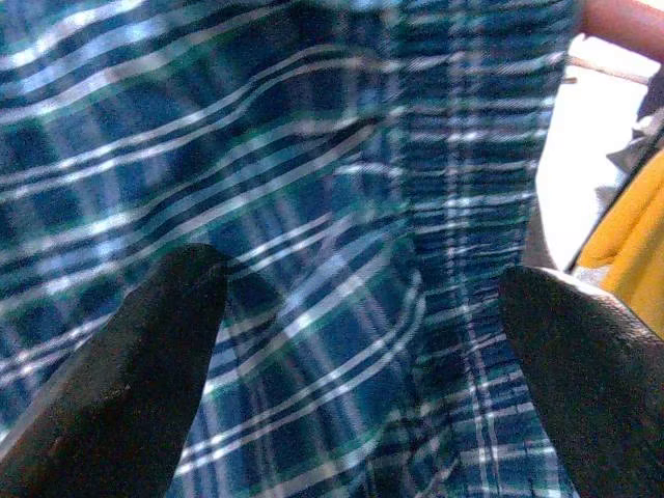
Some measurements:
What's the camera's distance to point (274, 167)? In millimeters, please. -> 101 mm
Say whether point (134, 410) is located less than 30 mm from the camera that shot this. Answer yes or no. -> no
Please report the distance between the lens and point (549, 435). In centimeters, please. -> 8.2 cm
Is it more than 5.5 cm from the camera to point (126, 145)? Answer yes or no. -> yes
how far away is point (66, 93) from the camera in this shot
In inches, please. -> 3.6 in
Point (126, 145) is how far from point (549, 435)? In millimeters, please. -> 107 mm
